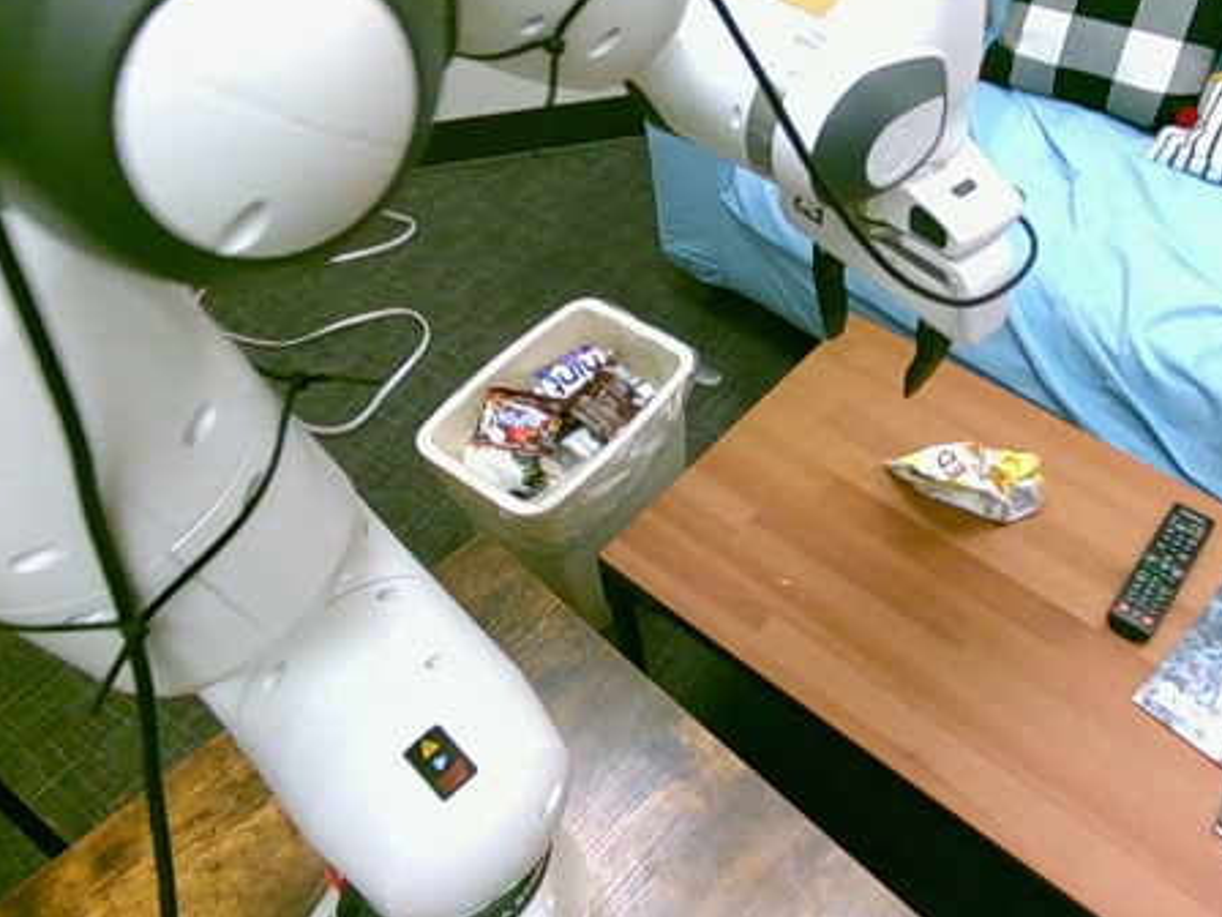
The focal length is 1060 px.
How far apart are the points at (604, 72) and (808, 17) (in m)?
0.232
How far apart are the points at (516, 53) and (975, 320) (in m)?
0.406
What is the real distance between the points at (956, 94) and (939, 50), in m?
0.047
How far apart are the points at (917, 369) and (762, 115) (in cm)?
28.3
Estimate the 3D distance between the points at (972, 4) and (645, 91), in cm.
19.8
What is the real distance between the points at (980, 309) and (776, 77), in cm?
22.3
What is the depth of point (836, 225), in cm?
78.8
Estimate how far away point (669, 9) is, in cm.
39.4
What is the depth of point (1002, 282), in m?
0.712
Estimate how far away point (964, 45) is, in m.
0.628
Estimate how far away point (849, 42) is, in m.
0.578
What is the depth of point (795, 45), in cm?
58.6
